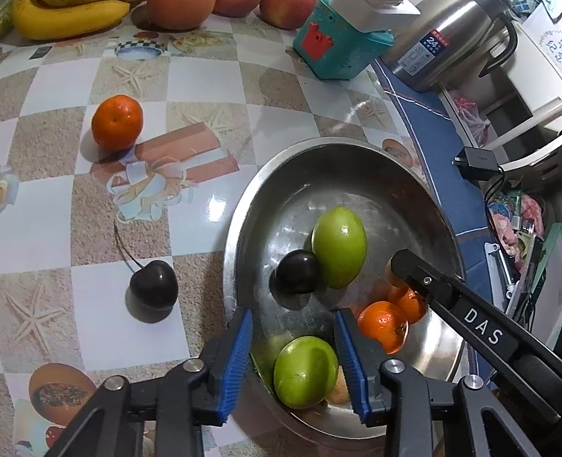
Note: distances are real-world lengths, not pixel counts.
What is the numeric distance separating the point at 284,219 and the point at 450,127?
43.2 centimetres

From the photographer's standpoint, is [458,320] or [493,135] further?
[493,135]

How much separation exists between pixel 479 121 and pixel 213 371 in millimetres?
669

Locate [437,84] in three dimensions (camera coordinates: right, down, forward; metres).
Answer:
(0.362, -0.348, 0.496)

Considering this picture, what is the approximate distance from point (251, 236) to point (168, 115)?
116mm

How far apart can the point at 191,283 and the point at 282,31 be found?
325mm

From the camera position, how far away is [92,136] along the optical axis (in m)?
0.15

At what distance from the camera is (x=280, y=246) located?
0.613 feet

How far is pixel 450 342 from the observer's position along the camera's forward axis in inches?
8.01

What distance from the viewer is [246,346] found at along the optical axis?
9.8cm

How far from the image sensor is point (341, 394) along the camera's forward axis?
14.7 centimetres

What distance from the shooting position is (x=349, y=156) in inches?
8.35

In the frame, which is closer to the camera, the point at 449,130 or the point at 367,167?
the point at 367,167

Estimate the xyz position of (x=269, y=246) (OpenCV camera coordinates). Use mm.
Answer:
(-8, 12, 182)

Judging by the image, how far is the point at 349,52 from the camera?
23.5 centimetres

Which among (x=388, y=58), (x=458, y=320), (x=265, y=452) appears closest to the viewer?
(x=458, y=320)

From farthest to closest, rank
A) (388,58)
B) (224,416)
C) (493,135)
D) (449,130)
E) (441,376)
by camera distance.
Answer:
(493,135), (449,130), (388,58), (441,376), (224,416)

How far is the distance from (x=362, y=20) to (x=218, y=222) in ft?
0.72

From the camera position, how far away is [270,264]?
179 millimetres

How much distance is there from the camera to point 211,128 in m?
0.19

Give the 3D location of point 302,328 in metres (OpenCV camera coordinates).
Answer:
(0.014, 0.068, 0.174)

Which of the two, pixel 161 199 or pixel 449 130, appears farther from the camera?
pixel 449 130

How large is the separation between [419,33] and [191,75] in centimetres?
36.6
